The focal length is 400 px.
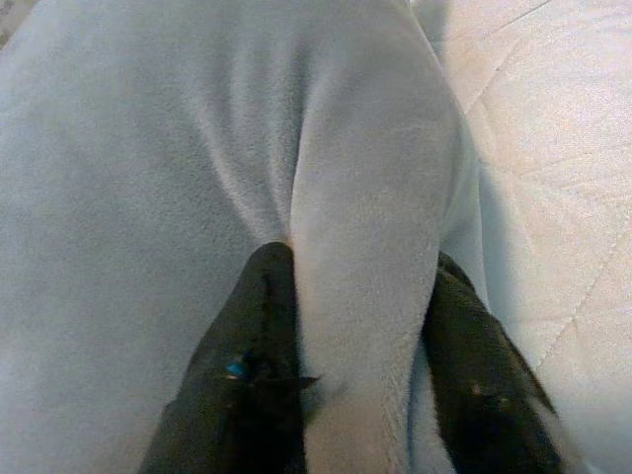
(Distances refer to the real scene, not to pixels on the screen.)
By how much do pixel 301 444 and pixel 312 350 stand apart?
15 mm

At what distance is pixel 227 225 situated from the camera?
10.5cm

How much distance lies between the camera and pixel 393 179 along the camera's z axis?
0.088 metres

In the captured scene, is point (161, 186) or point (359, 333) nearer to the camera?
point (359, 333)

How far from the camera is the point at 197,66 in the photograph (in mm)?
115

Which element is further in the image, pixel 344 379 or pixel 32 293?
pixel 32 293

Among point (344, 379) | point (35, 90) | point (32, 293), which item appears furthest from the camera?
point (35, 90)

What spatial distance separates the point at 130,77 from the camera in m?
0.116

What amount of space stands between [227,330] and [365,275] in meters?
0.027

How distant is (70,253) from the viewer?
10.2cm

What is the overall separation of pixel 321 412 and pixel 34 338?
7.1cm

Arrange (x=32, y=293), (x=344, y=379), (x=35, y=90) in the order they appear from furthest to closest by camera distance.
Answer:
(x=35, y=90) → (x=32, y=293) → (x=344, y=379)

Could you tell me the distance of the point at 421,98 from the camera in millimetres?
103

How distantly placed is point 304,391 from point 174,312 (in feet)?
0.137

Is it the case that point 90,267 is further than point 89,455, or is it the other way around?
point 90,267

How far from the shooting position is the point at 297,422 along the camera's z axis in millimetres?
64

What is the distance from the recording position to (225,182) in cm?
10.8

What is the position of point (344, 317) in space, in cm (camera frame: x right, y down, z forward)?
(0.5, 1.5, 7.2)

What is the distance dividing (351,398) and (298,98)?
3.03 inches

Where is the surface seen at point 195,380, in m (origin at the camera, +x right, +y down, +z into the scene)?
(-0.019, 0.023, 0.063)

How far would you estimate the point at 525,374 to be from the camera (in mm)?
59

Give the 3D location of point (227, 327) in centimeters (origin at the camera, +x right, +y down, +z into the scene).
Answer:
(-1.5, 1.6, 6.8)

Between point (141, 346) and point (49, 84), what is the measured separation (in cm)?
8.7
